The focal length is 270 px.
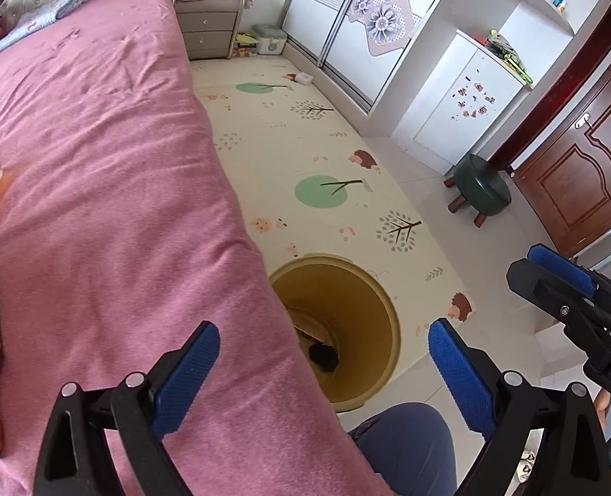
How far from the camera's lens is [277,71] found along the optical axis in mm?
1416

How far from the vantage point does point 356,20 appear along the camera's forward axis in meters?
1.036

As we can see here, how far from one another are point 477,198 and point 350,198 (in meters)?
0.633

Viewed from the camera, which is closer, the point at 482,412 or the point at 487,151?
the point at 482,412

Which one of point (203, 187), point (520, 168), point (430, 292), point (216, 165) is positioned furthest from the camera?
point (520, 168)

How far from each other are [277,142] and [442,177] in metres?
0.929

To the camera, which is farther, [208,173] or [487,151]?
[487,151]

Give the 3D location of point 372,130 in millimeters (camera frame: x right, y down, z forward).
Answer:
(334, -605, 1271)

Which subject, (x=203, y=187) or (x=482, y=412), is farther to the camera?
(x=203, y=187)

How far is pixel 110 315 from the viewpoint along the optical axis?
0.476ft

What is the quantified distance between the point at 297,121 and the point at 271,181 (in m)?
0.435

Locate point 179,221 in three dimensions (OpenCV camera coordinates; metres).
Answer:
(-0.102, -0.021, 0.201)

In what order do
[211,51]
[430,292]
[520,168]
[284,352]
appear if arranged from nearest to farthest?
[284,352] < [430,292] < [211,51] < [520,168]

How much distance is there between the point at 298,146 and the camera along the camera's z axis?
1.081 meters

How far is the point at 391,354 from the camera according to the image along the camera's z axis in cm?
46.2

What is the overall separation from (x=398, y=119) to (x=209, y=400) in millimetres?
1473

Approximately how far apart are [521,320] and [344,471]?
140.0cm

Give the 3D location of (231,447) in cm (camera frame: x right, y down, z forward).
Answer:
(-4.5, 11.5, 12.2)

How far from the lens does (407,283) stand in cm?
89.8

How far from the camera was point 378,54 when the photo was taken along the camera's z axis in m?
1.027

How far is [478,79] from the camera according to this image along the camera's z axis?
861mm

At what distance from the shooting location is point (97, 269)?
0.509 feet

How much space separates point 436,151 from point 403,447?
4.581 ft
